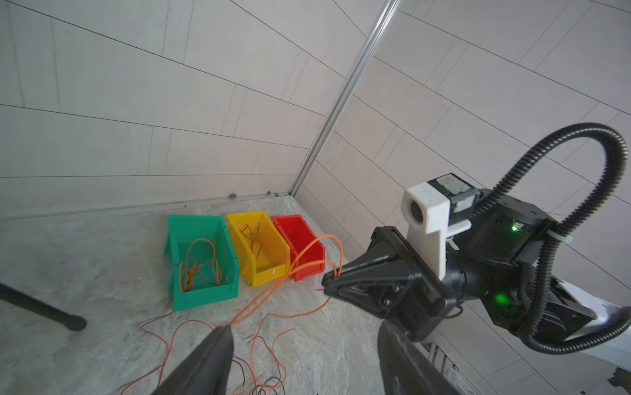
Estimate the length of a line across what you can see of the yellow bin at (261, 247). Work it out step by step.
Physical size ≈ 18.0 cm
Edge pixels: (251, 211), (270, 281)
Apparent size = √((270 - 251)² + (281 - 211)²) = 73 px
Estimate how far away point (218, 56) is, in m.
0.473
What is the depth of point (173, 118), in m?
0.499
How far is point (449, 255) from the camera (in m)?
0.228
